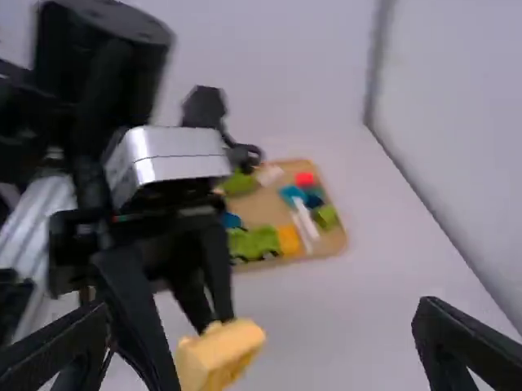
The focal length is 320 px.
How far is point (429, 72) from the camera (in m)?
0.568
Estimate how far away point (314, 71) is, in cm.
73.2
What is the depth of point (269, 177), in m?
0.689
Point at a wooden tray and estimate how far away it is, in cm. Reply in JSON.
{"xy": [262, 207], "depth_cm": 62.7}
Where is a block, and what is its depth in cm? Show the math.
Position in the image: (210, 360)
Edge pixels: (178, 375), (263, 333)
Apparent size = √((263 - 178)² + (375 - 333)²) = 95 px
Physical size ≈ 4.2 cm
Depth = focal length × physical size / apparent size = 320 × 4.2 / 95 = 14.1 cm
